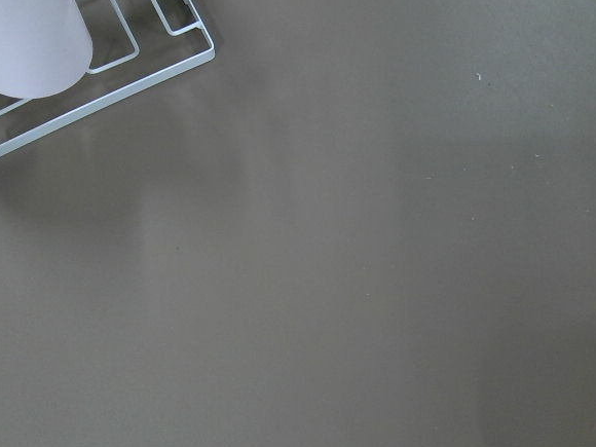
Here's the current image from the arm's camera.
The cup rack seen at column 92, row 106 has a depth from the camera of 0.38 metres.
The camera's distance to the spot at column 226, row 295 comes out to 0.37 metres.
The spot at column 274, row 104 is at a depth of 0.40 metres.
